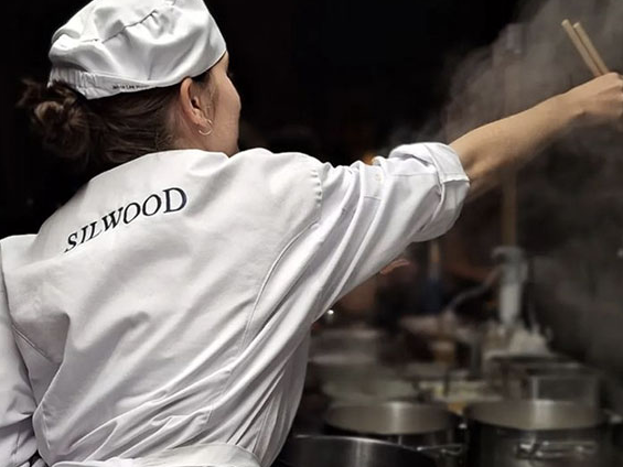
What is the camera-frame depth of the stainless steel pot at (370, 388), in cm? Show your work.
Edges: (321, 389), (415, 387)
Real size parallel to the image plane ~ 27.5 cm
Apparent size = sqrt((415 - 321)**2 + (389 - 387)**2) = 94 px
Focal length ~ 820 px
Distance from the camera = focal length * real size / apparent size = 820 * 27.5 / 94 = 239.9 cm
